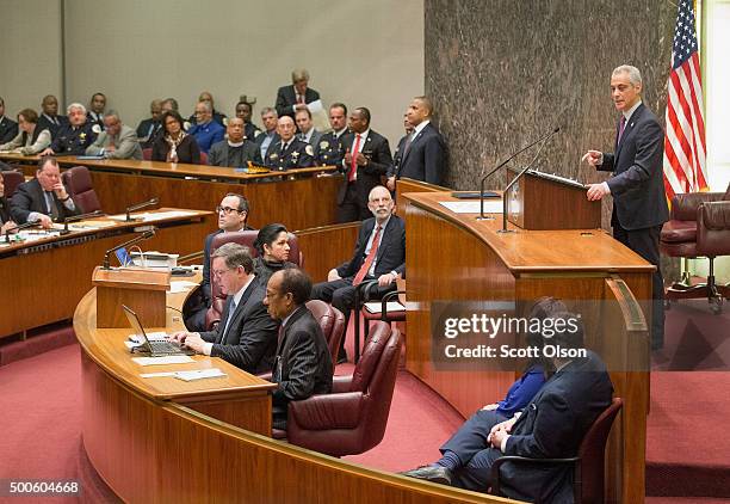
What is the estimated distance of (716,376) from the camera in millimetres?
6586

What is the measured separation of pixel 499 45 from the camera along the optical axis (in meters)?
9.58

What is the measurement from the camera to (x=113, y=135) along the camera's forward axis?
14.3 m

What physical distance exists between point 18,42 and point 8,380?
10.9m

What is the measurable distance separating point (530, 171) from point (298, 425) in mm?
1793

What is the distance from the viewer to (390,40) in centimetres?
1455

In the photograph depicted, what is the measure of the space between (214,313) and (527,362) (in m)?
2.60

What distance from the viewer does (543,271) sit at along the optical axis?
536 centimetres

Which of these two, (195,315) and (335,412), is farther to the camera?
(195,315)

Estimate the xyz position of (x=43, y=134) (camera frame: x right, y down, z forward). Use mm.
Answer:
(-3825, -1398, 14898)

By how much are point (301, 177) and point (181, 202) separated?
1.21 meters

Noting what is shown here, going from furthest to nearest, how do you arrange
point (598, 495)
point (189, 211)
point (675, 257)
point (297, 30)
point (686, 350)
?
1. point (297, 30)
2. point (189, 211)
3. point (675, 257)
4. point (686, 350)
5. point (598, 495)

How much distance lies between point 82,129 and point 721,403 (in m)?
10.4

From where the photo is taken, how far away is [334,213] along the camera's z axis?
1217 centimetres

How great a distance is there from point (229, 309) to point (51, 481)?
4.04ft

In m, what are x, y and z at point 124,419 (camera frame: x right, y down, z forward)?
(-1.03, 0.72, 5.38)

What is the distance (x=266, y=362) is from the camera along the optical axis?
6.09m

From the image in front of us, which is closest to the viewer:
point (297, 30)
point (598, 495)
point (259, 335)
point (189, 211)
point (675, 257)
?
point (598, 495)

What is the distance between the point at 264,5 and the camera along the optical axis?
1598 cm

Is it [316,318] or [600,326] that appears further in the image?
[316,318]

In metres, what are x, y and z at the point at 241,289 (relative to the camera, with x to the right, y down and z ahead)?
(-0.62, 0.19, 6.30)

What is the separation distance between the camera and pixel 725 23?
10.3 metres

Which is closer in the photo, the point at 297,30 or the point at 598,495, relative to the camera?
the point at 598,495
